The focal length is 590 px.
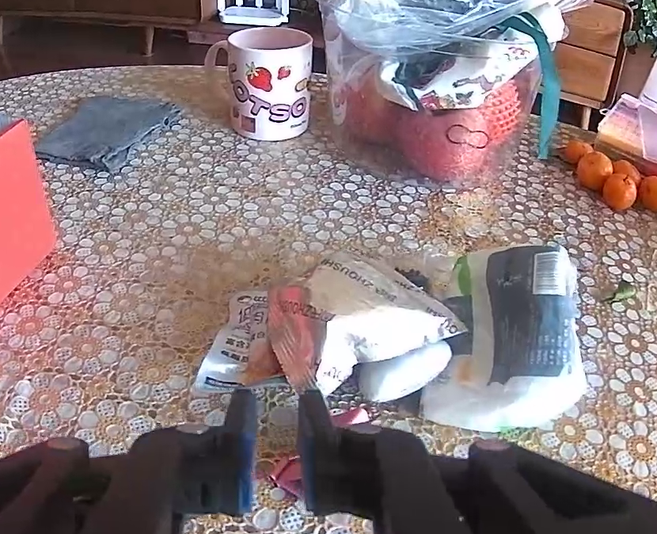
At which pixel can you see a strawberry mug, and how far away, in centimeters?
(273, 87), 52.6 centimeters

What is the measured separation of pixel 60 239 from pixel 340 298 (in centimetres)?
24.6

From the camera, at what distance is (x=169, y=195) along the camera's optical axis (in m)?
0.479

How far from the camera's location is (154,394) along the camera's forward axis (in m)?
0.320

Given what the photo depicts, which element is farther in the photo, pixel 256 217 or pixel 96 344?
pixel 256 217

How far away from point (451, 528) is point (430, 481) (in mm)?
13

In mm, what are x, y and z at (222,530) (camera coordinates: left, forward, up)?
(49, 260, -126)

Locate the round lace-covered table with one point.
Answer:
[146,230]

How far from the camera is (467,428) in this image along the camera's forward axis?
311mm

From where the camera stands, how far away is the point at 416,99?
47.5 centimetres

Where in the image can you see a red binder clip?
[289,470]

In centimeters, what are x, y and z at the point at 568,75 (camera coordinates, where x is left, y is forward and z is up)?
(-71.3, 156.8, 55.4)

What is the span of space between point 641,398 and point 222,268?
11.82 inches

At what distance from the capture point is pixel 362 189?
50.3cm

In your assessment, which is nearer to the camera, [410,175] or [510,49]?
[510,49]

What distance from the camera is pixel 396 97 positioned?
488mm

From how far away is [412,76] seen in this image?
0.483 m

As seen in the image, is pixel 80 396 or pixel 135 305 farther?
pixel 135 305

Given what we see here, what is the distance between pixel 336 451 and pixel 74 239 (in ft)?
1.270

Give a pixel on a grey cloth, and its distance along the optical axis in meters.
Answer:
[108, 131], 0.549 meters

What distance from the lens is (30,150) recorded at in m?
0.358
